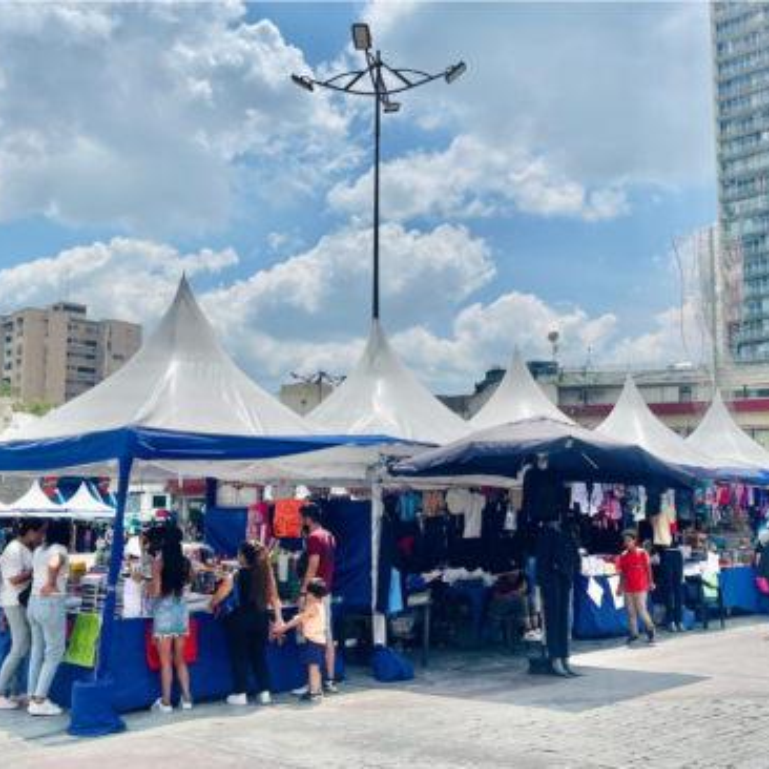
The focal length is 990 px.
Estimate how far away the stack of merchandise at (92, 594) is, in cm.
905.5
